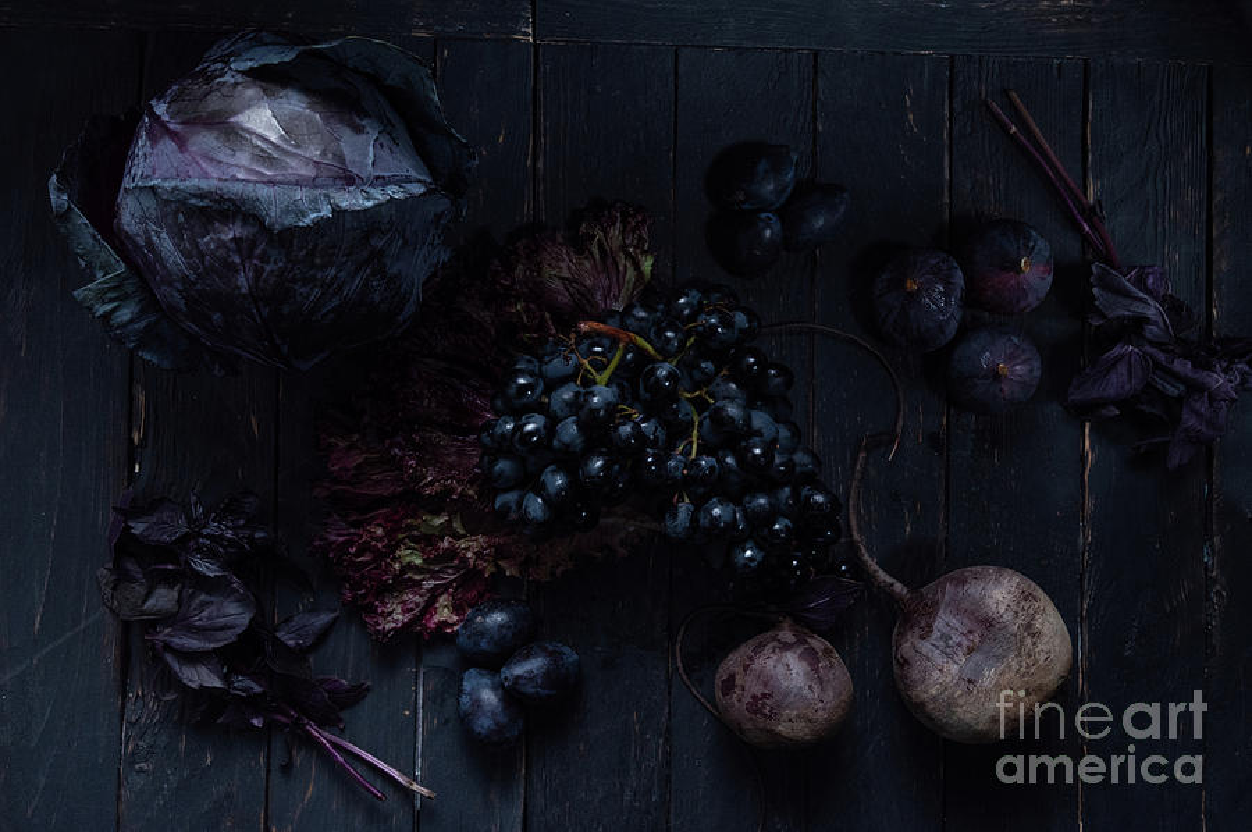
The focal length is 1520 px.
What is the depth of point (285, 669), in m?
0.809
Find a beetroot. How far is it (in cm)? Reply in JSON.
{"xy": [968, 643], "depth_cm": 78.9}
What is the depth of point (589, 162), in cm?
83.2
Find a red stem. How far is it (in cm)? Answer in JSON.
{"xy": [1063, 189], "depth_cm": 85.2}
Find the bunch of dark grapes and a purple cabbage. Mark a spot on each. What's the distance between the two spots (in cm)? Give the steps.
Bunch of dark grapes: at (664, 436), depth ~ 75.0 cm
Purple cabbage: at (266, 205), depth ~ 70.1 cm
Difference in the image plane ~ 21.4 cm
Depth difference = 75.0 - 70.1 = 4.9 cm
Distance = sqrt(difference in the image plane**2 + depth difference**2) = sqrt(21.4**2 + 4.9**2) = 22.0 cm
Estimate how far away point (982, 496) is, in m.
0.853
